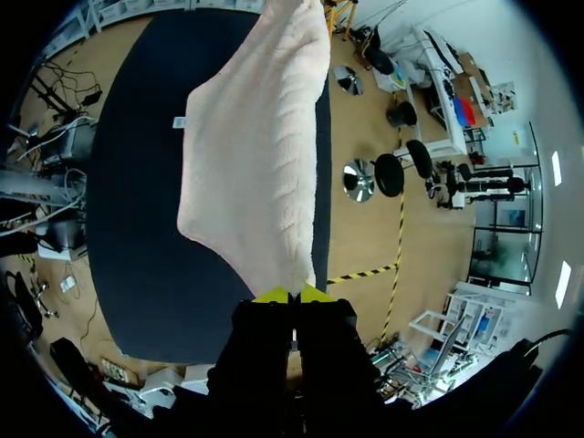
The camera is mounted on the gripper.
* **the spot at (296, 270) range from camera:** 0.3 ft.
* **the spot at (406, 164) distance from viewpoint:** 5.6 ft.
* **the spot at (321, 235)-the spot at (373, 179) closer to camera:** The spot at (321, 235).
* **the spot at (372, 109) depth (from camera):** 4.9 ft.
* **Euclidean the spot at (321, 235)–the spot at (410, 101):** 6.4 ft.
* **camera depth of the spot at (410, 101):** 4.9 ft.
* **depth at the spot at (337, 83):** 4.4 ft.
